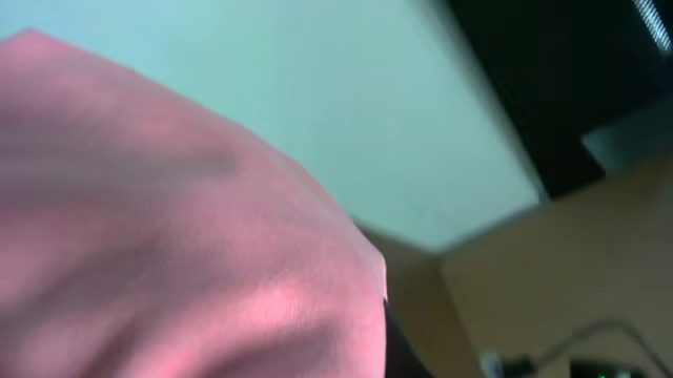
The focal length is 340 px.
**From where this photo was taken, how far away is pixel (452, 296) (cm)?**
106.8

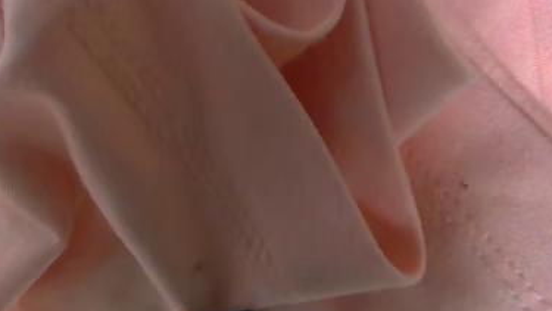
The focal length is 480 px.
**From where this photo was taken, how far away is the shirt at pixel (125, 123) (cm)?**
8.0

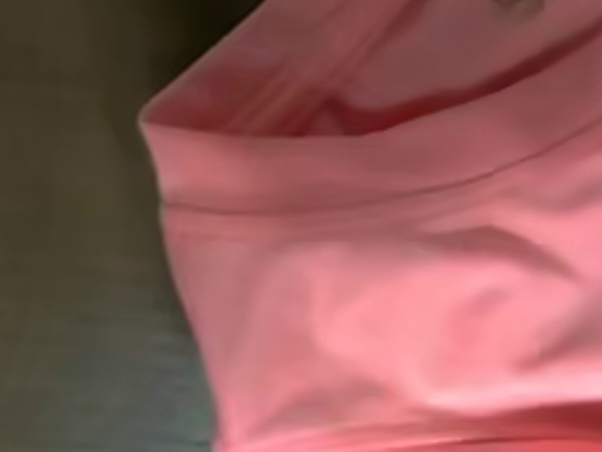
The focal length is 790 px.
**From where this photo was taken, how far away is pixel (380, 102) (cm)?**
15.8

